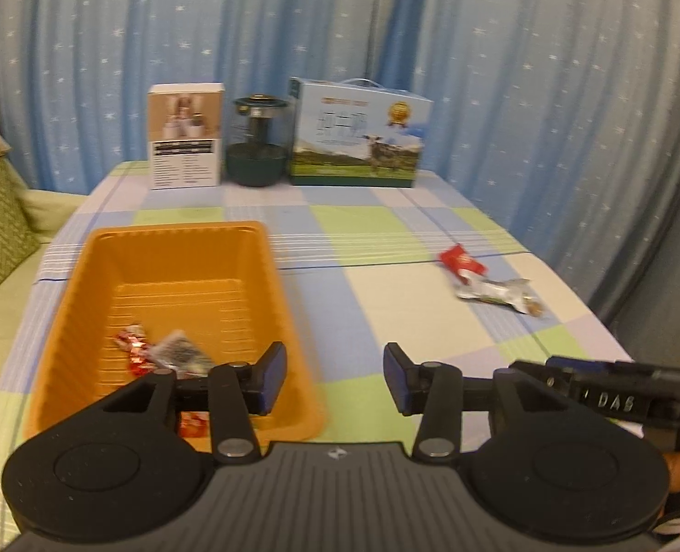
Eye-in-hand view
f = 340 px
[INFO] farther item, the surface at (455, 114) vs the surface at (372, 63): the surface at (455, 114)
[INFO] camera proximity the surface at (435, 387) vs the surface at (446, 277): the surface at (435, 387)
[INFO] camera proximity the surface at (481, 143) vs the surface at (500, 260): the surface at (500, 260)
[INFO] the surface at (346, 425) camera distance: 277 millimeters
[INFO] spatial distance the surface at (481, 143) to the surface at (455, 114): 116 millimeters
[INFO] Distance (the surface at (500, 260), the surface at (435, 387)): 526 millimeters
